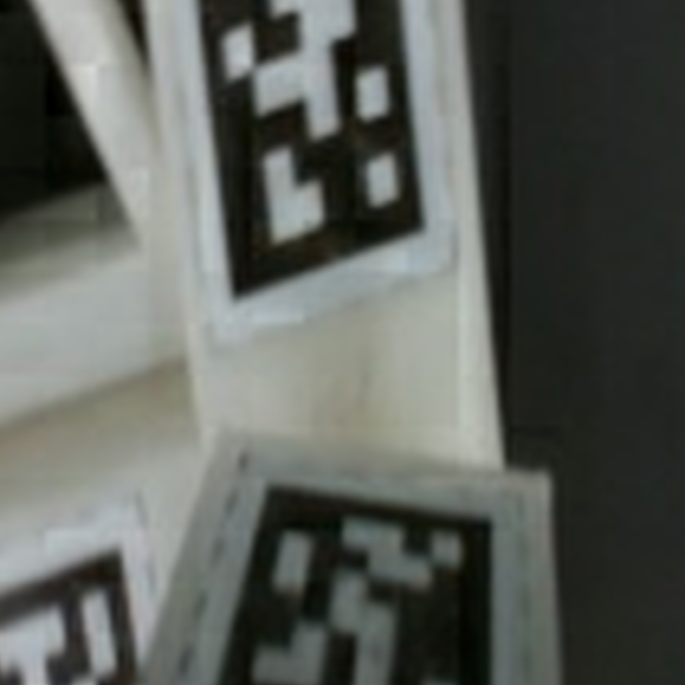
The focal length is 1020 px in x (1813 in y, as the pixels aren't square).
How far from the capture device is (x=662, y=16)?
19.8cm

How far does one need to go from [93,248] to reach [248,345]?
2.1 centimetres

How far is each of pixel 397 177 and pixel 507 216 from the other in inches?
4.09

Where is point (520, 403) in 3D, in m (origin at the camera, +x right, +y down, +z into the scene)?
(0.036, 0.007, 0.210)

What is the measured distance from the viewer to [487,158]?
0.202 metres

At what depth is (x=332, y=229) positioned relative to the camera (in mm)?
104

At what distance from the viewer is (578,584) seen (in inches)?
8.53

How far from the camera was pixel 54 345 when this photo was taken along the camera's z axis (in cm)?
11.4

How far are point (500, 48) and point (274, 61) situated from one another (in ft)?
0.345

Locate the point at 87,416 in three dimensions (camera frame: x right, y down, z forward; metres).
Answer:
(-0.029, 0.005, 0.113)

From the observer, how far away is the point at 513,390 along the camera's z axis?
0.210 meters

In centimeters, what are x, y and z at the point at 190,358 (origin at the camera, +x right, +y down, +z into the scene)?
(-1.6, 0.1, 10.6)

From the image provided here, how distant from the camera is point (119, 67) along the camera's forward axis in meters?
0.110

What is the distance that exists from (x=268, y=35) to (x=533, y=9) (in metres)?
0.108

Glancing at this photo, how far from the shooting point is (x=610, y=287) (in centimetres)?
20.6

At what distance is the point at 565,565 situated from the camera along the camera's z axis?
0.216 metres

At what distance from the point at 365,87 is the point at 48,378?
0.041 meters
